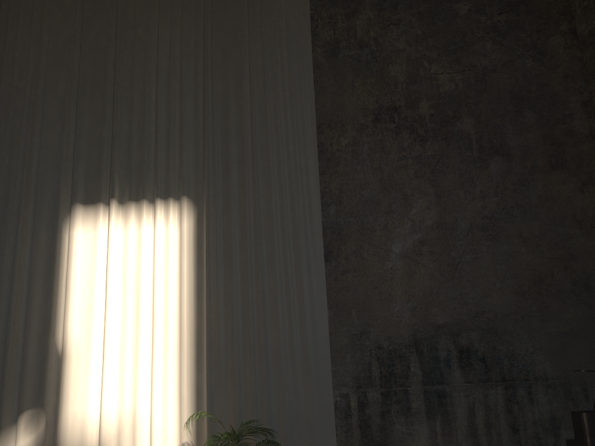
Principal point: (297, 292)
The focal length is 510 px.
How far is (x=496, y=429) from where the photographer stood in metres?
6.40

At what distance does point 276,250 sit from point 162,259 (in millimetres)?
1587

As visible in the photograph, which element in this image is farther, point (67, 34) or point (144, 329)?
point (67, 34)

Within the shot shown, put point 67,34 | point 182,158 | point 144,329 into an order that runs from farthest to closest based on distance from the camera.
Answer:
point 67,34
point 182,158
point 144,329

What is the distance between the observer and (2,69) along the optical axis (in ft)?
26.3

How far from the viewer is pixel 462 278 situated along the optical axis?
22.5 feet

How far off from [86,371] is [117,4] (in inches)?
228

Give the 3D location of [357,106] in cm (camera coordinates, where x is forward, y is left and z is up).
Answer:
(758, -88, 275)

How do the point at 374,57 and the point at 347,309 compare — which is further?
the point at 374,57

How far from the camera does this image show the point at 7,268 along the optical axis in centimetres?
722

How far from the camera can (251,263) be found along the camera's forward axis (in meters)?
6.95

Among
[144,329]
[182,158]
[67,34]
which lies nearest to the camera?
[144,329]

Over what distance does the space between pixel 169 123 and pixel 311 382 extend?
4306mm

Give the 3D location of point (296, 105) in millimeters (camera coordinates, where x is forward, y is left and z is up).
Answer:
(7472, 13, 2724)

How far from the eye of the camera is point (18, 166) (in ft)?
24.9

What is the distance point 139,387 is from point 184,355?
27.9 inches

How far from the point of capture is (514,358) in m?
6.58

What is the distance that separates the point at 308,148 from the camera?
7311 millimetres

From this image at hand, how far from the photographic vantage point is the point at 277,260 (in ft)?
22.7

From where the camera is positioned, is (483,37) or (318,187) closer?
(318,187)

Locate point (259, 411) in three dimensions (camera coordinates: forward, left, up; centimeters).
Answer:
(651, 48, -152)

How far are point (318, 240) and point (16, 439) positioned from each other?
4725 mm

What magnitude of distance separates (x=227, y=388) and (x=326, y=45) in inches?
211
